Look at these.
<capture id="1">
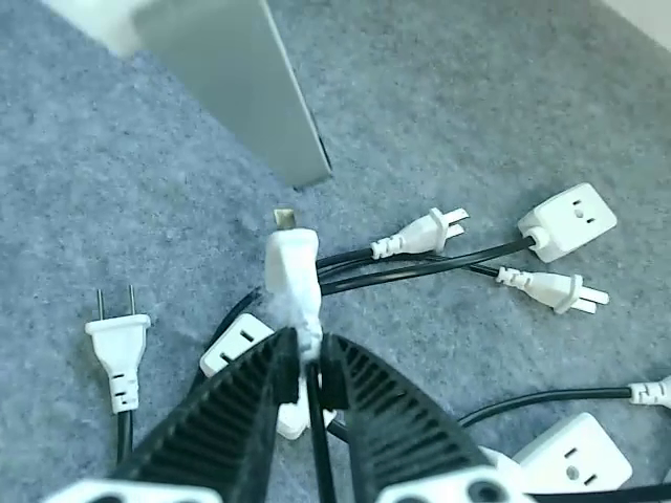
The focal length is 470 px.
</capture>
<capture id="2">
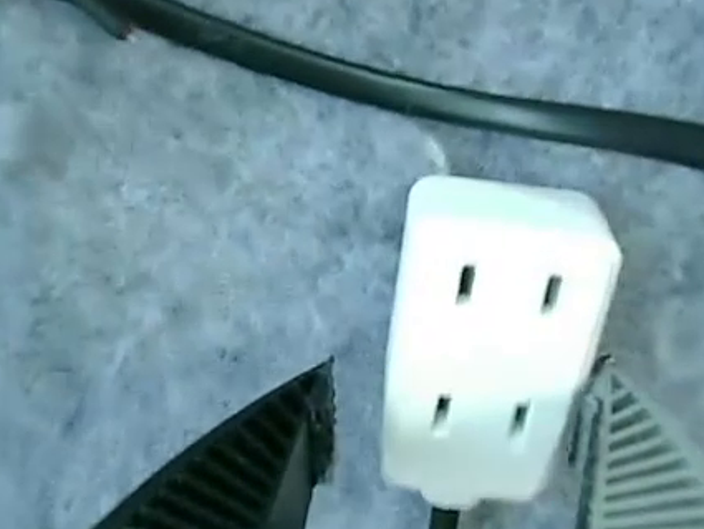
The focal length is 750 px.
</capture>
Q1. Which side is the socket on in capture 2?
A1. right

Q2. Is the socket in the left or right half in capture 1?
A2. right

